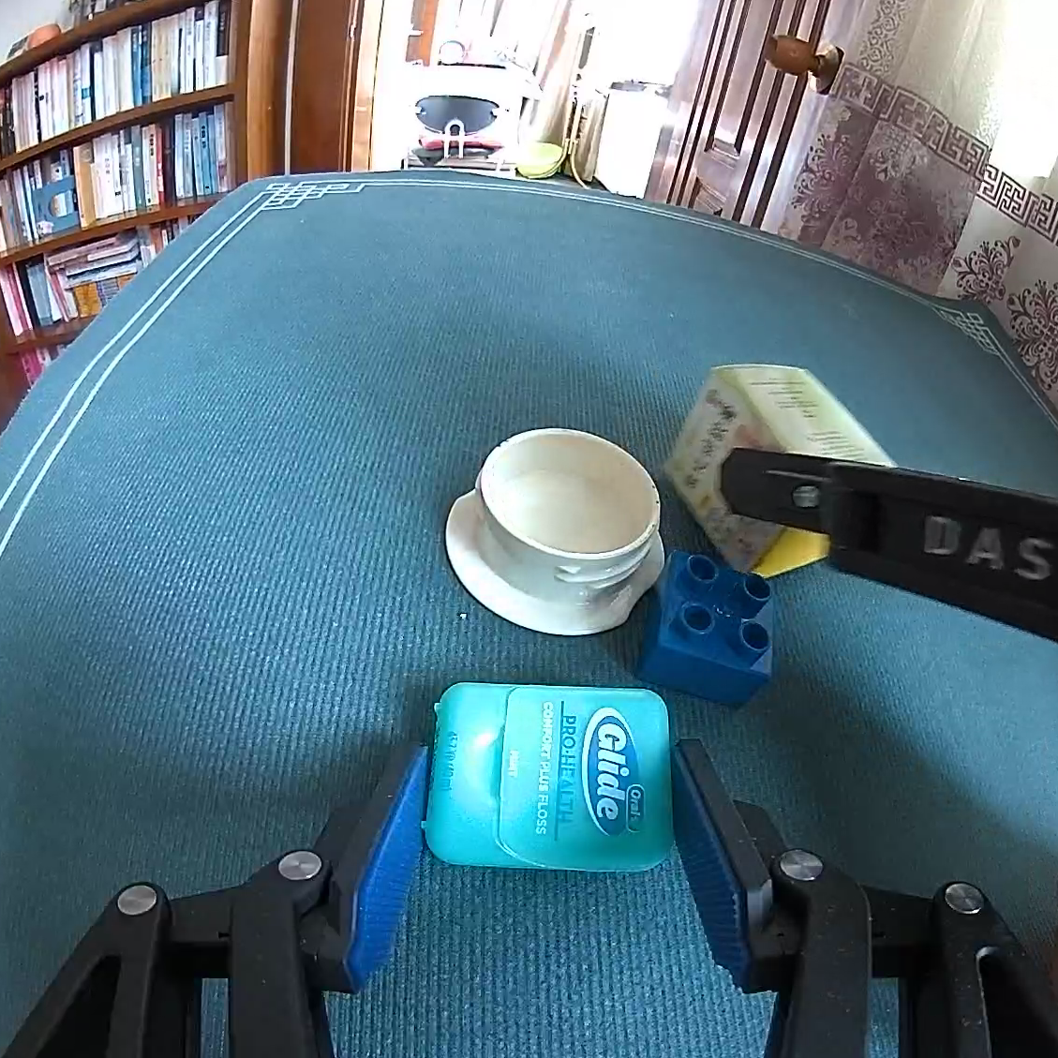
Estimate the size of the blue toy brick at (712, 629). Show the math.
Physical size ~ 3.5 cm
Edges: (694, 697), (729, 570)
Size in pixels = sqrt((729 - 694)**2 + (697 - 570)**2) = 132 px
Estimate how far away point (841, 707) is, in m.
0.152
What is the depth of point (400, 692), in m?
0.134
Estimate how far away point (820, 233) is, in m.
0.456
